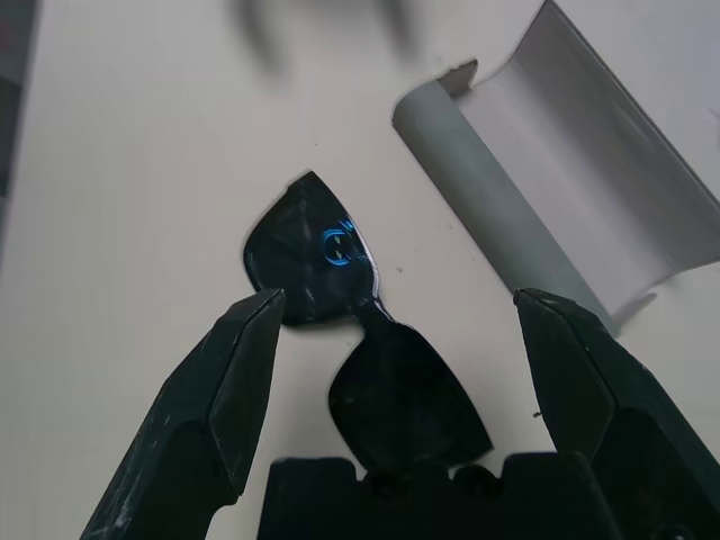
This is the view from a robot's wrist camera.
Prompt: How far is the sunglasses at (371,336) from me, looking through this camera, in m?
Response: 0.195

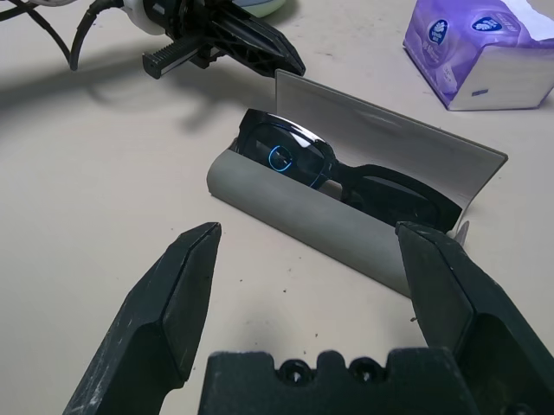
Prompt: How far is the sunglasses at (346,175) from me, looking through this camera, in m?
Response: 0.203

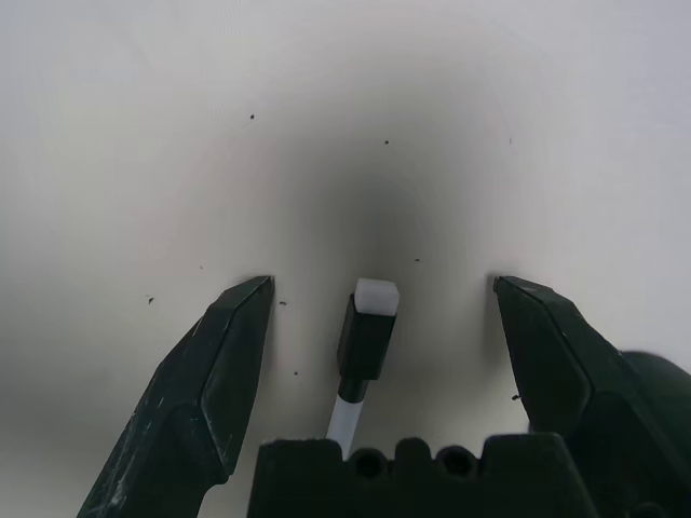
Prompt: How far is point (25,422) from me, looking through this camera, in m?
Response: 0.130

